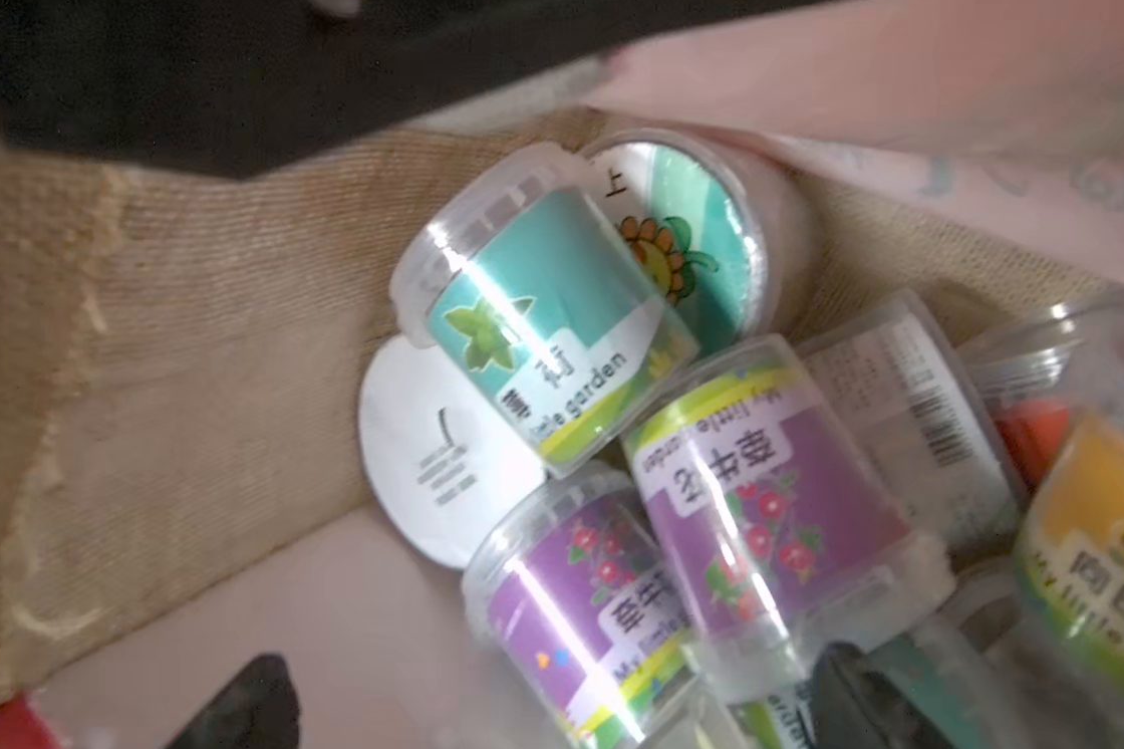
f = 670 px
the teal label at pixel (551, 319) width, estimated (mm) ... 53
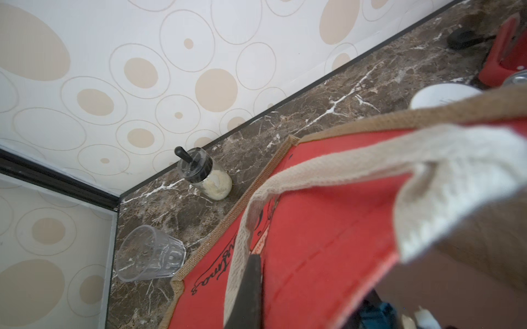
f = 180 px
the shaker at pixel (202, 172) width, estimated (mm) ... 59
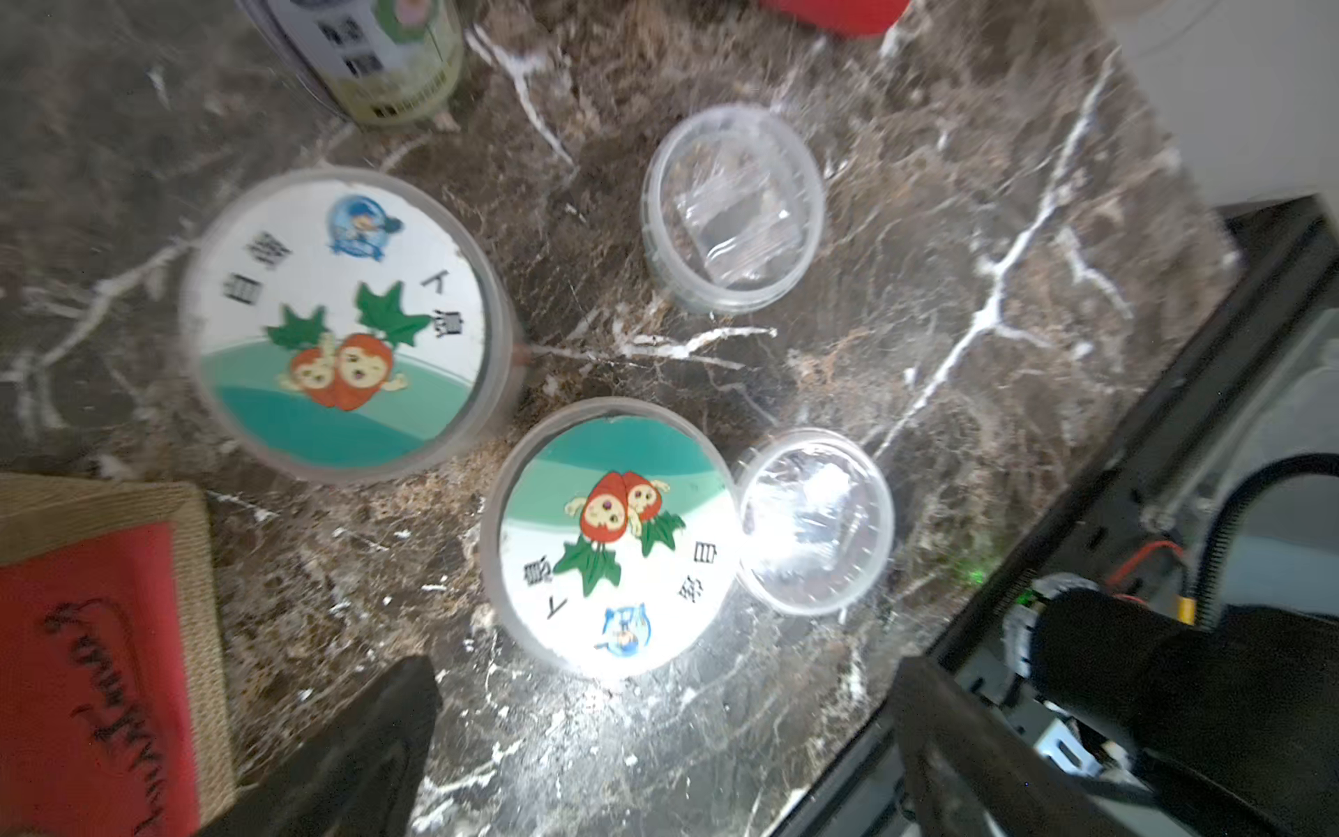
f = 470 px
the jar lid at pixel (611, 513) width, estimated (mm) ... 81
